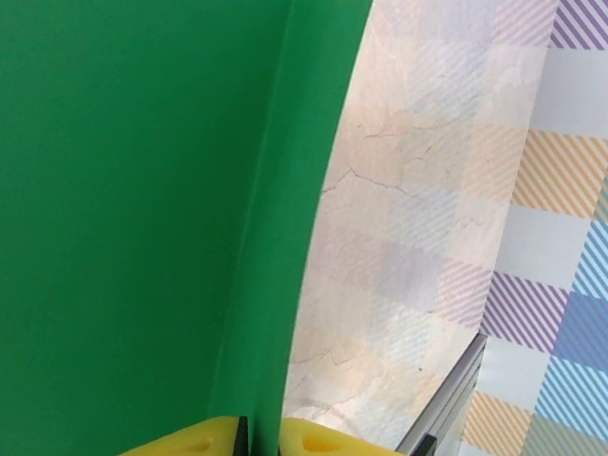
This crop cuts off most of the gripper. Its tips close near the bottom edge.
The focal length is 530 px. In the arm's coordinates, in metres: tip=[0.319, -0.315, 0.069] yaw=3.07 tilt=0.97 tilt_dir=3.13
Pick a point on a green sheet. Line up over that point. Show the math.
Green sheet: at (128, 88)
Spot straight below the gripper: (73, 350)
Gap right in the picture ≈ 0.022 m
Gap up in the picture ≈ 0.055 m
Picture right, in the arm's axes = (cos(yaw), sin(yaw)) = (cos(3.07), sin(3.07)) = (-0.997, 0.072)
Picture up, in the arm's axes = (-sin(yaw), cos(yaw)) = (-0.072, -0.997)
Move = gap right × picture right + gap up × picture up = 0.022 × (-0.997, 0.072) + 0.055 × (-0.072, -0.997) = (-0.026, -0.053) m
New position = tip + move = (0.319, -0.315) + (-0.026, -0.053) = (0.293, -0.368) m
Length of the move = √((-0.026)² + (-0.053)²) = 0.059 m
Lined up before moving (within 0.02 m)? 0.059 ≥ 0.02, so no
